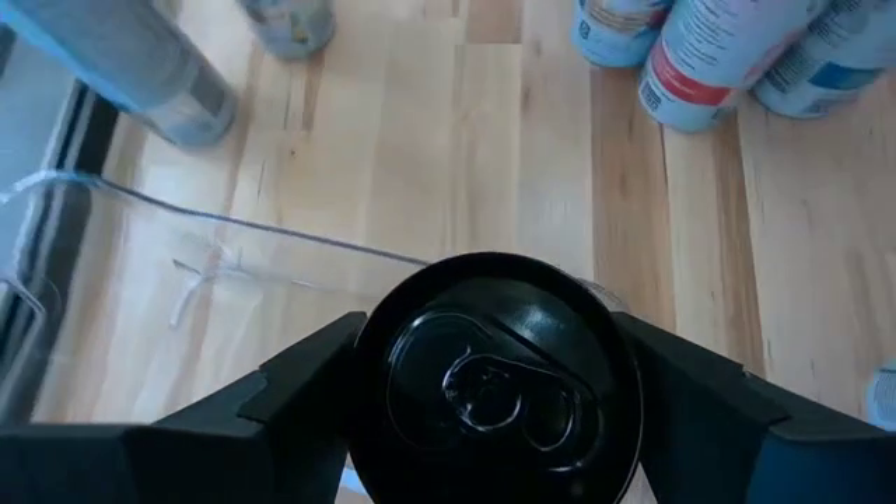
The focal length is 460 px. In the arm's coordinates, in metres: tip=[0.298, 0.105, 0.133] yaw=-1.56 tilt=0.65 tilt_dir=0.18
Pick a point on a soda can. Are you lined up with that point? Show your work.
Soda can: pixel (489, 378)
Spot straight below the gripper: (492, 334)
Gap right in the picture ≈ 0.000 m
Gap up in the picture ≈ -0.011 m
Picture right, in the arm's axes = (cos(yaw), sin(yaw)) = (cos(-1.56), sin(-1.56)) = (0.011, -1.000)
Picture up, in the arm's axes = (-sin(yaw), cos(yaw)) = (1.000, 0.011)
Move = gap right × picture right + gap up × picture up = 0.000 × (0.011, -1.000) + (-0.011) × (1.000, 0.011) = (-0.011, 0.000) m
Target = tip + move = (0.298, 0.105) + (-0.011, 0.000) = (0.287, 0.105) m
Length of the move = √((-0.011)² + 0.000²) = 0.011 m
Lined up (within 0.02 m)? 0.011 < 0.02, so yes
